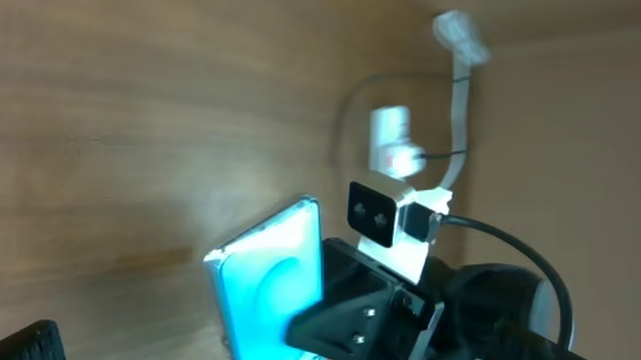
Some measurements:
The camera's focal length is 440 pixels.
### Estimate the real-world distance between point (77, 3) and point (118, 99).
7.9 cm

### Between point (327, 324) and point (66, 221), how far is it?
22.3 cm

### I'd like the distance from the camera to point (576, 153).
89.6 cm

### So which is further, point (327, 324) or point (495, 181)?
point (495, 181)

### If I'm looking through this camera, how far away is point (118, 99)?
36.1 cm

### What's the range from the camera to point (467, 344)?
35.4 cm

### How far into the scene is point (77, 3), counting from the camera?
32.9 cm

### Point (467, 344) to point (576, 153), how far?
68.6 cm

